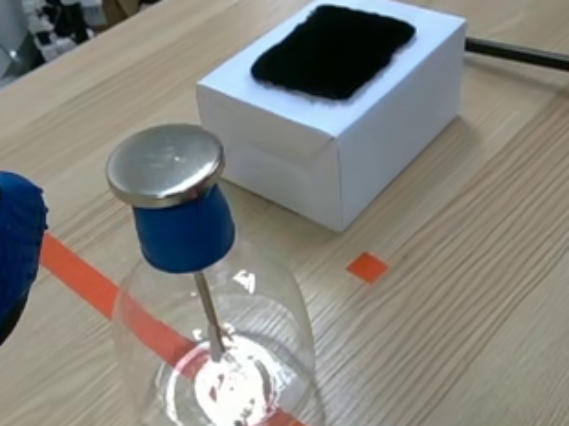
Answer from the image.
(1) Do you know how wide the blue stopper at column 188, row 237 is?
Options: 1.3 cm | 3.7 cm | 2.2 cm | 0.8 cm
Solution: 3.7 cm
